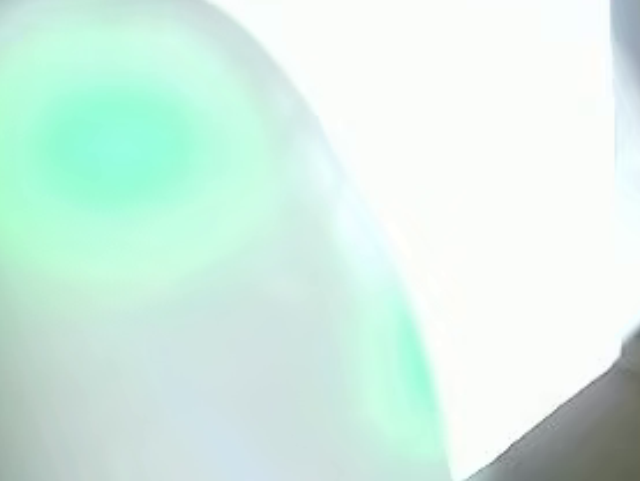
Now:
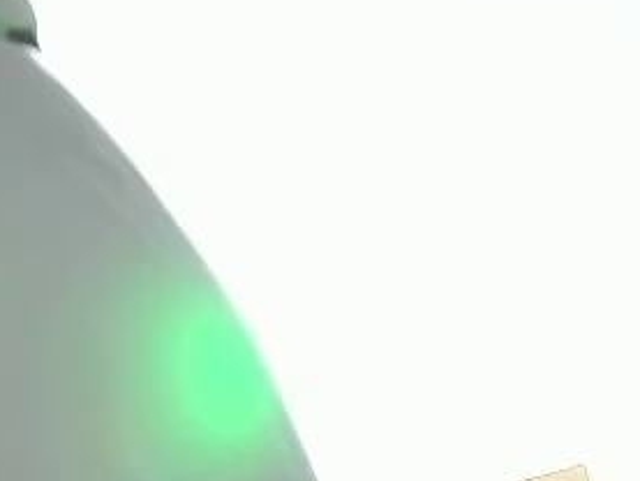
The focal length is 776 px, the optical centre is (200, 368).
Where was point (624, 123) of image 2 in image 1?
[420, 15]
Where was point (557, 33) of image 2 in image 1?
out of view
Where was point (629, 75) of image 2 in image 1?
out of view
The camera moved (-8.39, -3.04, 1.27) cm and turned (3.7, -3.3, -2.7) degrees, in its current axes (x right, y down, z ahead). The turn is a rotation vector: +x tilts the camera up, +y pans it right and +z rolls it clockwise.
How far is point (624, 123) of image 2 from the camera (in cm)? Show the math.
In image 1: (420, 15)
Lens distortion: too large to triangulate
Depth by eye ≈ 44.7 cm
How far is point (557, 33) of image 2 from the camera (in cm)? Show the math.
In image 1: out of view, so can't triangulate
Depth by eye ≈ 40.0 cm
